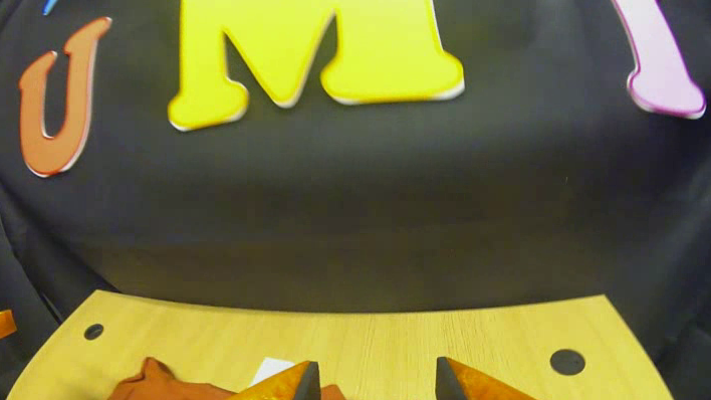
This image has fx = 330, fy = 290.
In camera coordinates, pixel (347, 147) has a depth of 36.3 cm.
Pixel (492, 29) lies at a distance from pixel (588, 137) of about 17.8 cm.
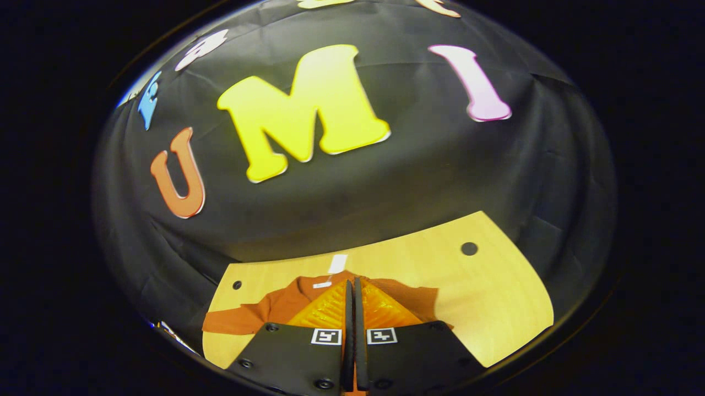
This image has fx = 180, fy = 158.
In camera coordinates, pixel (493, 155) has a depth of 42.7 cm.
Pixel (449, 189) lies at a distance from pixel (380, 182) of about 22.4 cm.
